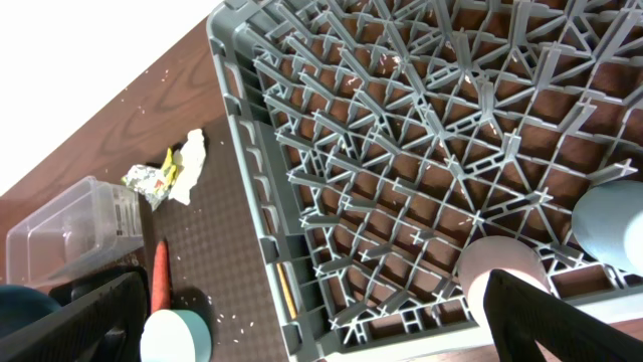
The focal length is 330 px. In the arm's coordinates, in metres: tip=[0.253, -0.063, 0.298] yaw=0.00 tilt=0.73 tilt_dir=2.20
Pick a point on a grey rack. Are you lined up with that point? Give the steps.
Grey rack: at (329, 135)
Where the gripper would land, going straight down: (446, 247)
Error right in the image ≈ -0.139 m
Error up in the image ≈ 0.141 m
Image right, in the arm's axes = (cos(yaw), sin(yaw)) = (cos(0.00), sin(0.00)) = (1.000, 0.000)
Image up, in the arm's axes = (-sin(yaw), cos(yaw)) = (0.000, 1.000)
Move = error right × image right + error up × image up = -0.139 × (1.000, 0.000) + 0.141 × (0.000, 1.000) = (-0.139, 0.141) m
New position = tip + move = (0.253, -0.063) + (-0.139, 0.141) = (0.114, 0.078) m
Length of the move = √((-0.139)² + 0.141²) = 0.198 m
Lined up (within 0.02 m)? 0.198 ≥ 0.02, so no
